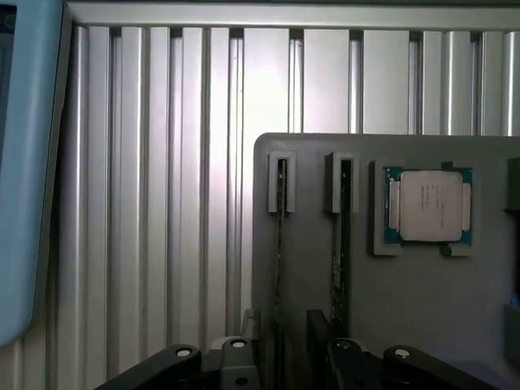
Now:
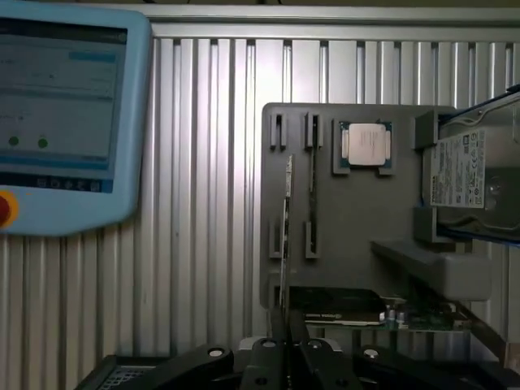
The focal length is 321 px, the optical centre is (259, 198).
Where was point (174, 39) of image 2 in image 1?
[110, 27]
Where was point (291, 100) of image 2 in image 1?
[302, 125]
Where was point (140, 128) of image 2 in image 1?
[43, 180]
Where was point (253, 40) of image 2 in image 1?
[241, 29]
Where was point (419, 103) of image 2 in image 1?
[511, 131]
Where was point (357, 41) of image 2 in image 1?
[409, 30]
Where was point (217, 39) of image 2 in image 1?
[181, 28]
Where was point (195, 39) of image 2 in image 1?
[145, 27]
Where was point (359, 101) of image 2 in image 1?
[413, 129]
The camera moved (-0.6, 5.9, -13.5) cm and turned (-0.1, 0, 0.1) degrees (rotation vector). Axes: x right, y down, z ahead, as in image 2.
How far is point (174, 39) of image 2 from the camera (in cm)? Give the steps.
In image 1: (110, 27)
Lens distortion: small
Without the rotation = (110, 27) rotated by (0.1, 0, -0.1) degrees = (110, 27)
Disparity in x = 110 − 174 = -64 px
Pixels from centre = 110 − 259 = -149 px
Depth = (focal length × move right − pixels from centre × move ahead) ÷ disparity = (321 × (-0.6) − (-149) × (-13.5)) ÷ (-64) = (-192.6 − 2011.5) ÷ (-64) = -2204.1 ÷ (-64) = 34.4 cm
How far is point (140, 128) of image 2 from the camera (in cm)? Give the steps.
In image 1: (43, 180)
Lens distortion: small
Without the rotation = (43, 180) rotated by (0.1, 0, -0.1) degrees = (43, 180)
Disparity in x = 43 − 140 = -97 px
Pixels from centre = 43 − 259 = -216 px
Depth = (focal length × move right − pixels from centre × move ahead) ÷ disparity = (321 × (-0.6) − (-216) × (-13.5)) ÷ (-97) = (-192.6 − 2916) ÷ (-97) = -3108.6 ÷ (-97) = 32.0 cm
